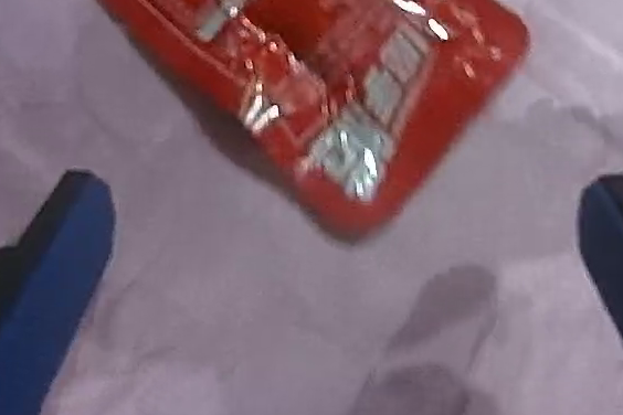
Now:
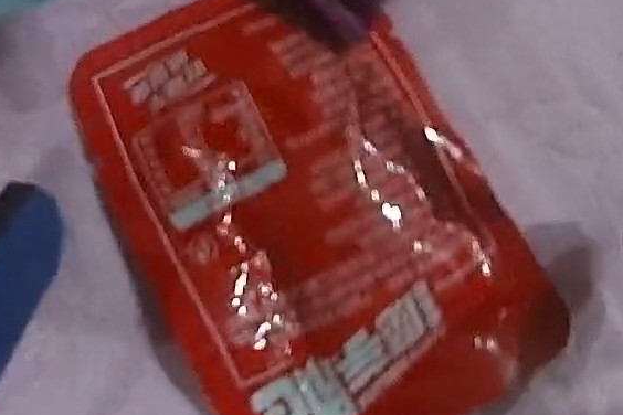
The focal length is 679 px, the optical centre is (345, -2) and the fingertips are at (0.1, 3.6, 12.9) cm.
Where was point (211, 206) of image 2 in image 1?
[226, 13]
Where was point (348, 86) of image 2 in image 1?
out of view
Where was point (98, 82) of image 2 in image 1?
out of view
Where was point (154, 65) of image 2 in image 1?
out of view
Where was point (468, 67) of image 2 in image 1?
out of view
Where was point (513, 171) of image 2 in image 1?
out of view
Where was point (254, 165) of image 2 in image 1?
out of view
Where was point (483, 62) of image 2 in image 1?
out of view
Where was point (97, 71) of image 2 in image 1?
out of view
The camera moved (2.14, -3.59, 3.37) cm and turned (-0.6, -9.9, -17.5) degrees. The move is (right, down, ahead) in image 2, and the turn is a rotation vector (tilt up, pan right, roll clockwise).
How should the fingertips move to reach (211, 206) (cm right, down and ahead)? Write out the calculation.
Same point in image 1: (226, 13)
Lens distortion: small
With the camera's turn undone = (226, 13) rotated by (0.6, 9.9, 17.5) degrees = (345, -12)
Shift in y = -12 - 206 = -218 px
Pixels from centre = -12 - (-2) = -10 px
Depth = (focal length * move down - pixels from centre * move ahead) / shift = (679 * (-3.59) - (-10) * 3.37) / (-218) = (-2437.61 - (-33.7)) / (-218) = -2403.91 / (-218) = 11.0 cm
Right of the camera: about -2.3 cm
Down from the camera: about 3.6 cm
From the fingertips = (right, down, depth) - fingertips = (-2.3, 3.6, 11.0) - (0.1, 3.6, 12.9) = (-2.4, 0.0, -1.9) cm
Is that point where the fingertips would close? maybe
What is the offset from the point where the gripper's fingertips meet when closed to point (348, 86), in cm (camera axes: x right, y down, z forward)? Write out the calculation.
Same point in image 1: out of view, so can't triangulate
Depth: about 11.7 cm
Right of the camera = (x - centre x) * depth / focal length = (348 - 345) * 11.7 / 679 = 0.1 cm
Down from the camera = (y - centre y) * depth / focal length = (86 - (-2)) * 11.7 / 679 = 1.5 cm
From the fingertips = (right, down, depth) - fingertips = (0.1, 1.5, 11.7) - (0.1, 3.6, 12.9) = (0.0, -2.1, -1.2) cm
Is that point where the fingertips would close? no
